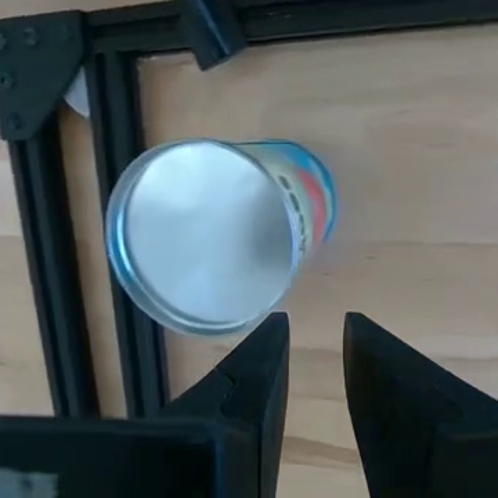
Question: In tool terms, how much left/right and up/down until the tool tip points at the black frame rail at (143, 347)?
Answer: left 8.9 centimetres / down 9.1 centimetres

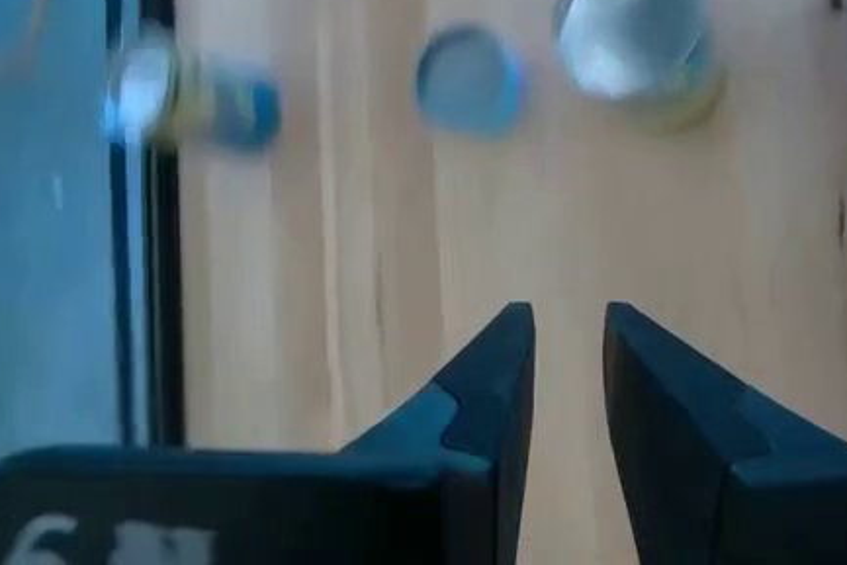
Question: In tool terms, how much left/right and up/down until the tool tip points at the cream-topped can at (636, 28)?
Answer: right 4.6 centimetres / up 3.9 centimetres

